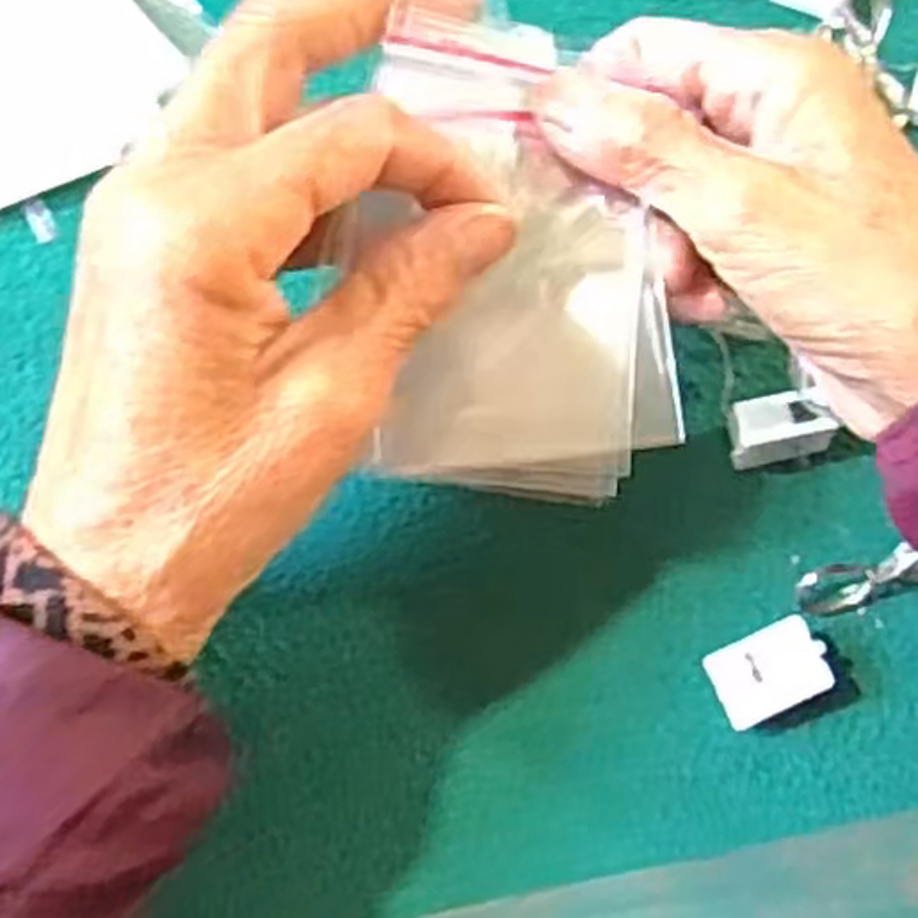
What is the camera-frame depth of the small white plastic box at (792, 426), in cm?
31.6
